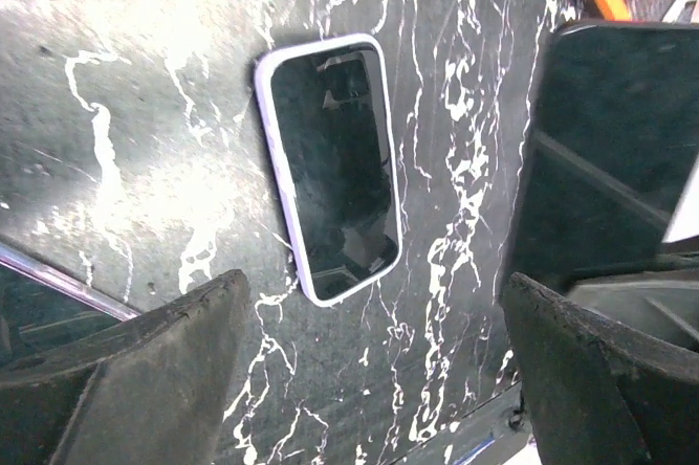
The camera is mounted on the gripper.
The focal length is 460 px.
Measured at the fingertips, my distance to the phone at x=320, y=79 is 12.7 centimeters.
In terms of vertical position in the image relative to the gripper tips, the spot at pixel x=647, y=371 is further down.
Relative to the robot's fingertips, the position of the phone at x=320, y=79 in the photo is higher.
